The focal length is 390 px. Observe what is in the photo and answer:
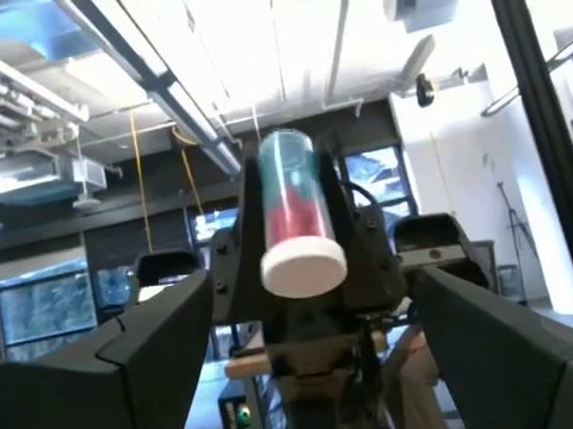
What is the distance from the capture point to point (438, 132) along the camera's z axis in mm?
4673

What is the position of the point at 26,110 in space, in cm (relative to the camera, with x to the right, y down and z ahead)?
(-219.0, -88.1, 318.8)

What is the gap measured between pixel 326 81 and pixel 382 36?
0.751 m

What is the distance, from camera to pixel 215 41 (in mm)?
3110

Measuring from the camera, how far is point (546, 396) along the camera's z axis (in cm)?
6.1

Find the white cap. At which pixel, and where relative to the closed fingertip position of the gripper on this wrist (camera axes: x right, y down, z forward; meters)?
(303, 265), offset (-0.002, -0.005, 0.009)

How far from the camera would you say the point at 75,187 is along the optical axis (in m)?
4.386

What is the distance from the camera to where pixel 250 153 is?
14.9 cm

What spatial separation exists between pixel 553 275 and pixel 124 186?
16.347ft

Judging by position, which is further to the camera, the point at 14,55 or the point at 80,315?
the point at 80,315

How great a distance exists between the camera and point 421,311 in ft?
0.331

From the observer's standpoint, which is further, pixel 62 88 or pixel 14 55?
pixel 62 88

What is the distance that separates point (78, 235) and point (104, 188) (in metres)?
0.649

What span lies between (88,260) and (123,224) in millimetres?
594

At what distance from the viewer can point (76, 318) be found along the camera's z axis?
4.499m

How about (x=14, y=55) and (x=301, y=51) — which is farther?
(x=301, y=51)

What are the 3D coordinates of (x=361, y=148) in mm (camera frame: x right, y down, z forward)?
(916, -815, 4803)

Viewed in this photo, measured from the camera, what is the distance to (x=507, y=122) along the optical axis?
4.422 metres
